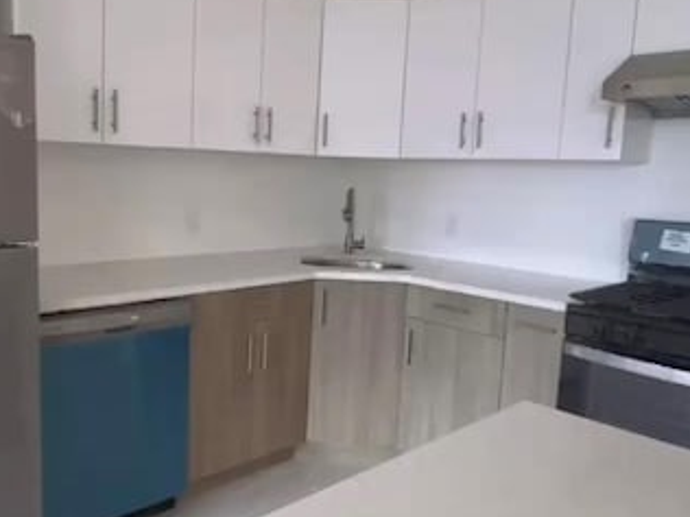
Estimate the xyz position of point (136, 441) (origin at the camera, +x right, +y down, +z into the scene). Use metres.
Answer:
(-0.75, 0.66, 2.34)

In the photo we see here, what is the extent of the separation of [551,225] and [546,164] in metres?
0.27

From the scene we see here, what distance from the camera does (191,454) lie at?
2.59 meters

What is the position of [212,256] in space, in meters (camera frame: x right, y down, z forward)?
(-0.64, -0.01, 3.19)

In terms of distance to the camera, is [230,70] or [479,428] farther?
[230,70]

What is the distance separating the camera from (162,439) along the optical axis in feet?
8.01

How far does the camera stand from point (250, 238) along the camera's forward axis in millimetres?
3437

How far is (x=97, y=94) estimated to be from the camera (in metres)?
2.32

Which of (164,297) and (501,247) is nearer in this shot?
(164,297)

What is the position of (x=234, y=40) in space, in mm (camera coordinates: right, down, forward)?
(-467, -914, 2788)

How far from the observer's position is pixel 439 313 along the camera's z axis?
9.64 ft

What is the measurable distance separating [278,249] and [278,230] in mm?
108

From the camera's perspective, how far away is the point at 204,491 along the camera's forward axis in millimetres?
2792

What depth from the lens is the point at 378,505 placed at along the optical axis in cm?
91

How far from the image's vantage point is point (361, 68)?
319 cm

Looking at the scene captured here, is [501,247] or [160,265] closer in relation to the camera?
[160,265]

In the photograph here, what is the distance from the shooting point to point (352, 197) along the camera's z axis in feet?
12.1

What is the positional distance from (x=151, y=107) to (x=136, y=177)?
46cm

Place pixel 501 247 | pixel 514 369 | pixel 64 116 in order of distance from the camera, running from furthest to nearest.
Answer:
pixel 501 247 > pixel 514 369 > pixel 64 116

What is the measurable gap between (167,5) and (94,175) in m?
0.75

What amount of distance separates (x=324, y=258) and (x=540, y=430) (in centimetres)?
218

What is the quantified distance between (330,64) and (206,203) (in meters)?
0.88

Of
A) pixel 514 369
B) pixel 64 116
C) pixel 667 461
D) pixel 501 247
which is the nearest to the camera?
pixel 667 461
